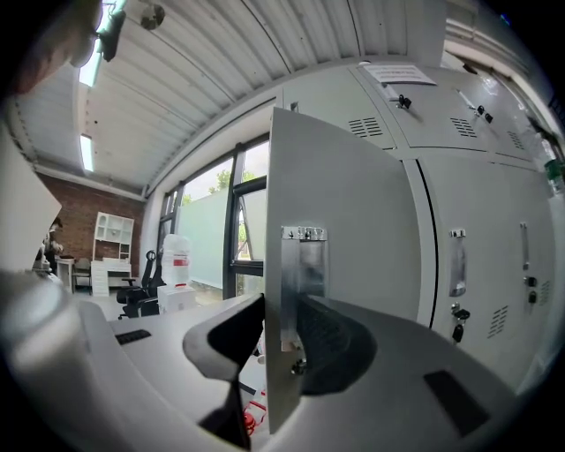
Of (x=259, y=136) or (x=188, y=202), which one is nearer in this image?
(x=259, y=136)

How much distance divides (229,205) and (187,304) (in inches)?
41.50

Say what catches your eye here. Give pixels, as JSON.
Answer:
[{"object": "door", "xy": [343, 194]}]

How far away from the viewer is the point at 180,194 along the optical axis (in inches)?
88.49

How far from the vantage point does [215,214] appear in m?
1.607

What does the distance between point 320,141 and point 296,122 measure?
0.036 m

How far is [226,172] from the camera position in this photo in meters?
1.674

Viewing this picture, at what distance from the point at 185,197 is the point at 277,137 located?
109.75 inches

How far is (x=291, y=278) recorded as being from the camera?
10.5 cm

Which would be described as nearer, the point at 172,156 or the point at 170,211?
the point at 172,156

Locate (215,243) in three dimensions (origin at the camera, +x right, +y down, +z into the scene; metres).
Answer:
(-0.818, 0.204, 1.530)

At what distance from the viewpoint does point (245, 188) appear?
1.338m

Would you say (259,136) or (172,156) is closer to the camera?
(259,136)

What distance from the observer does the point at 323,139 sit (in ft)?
0.438

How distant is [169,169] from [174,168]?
0.632ft

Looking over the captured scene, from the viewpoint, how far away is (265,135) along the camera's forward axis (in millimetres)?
1427

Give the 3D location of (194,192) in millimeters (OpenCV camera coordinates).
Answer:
(-1520, -584, 2029)

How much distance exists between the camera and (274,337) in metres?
0.095
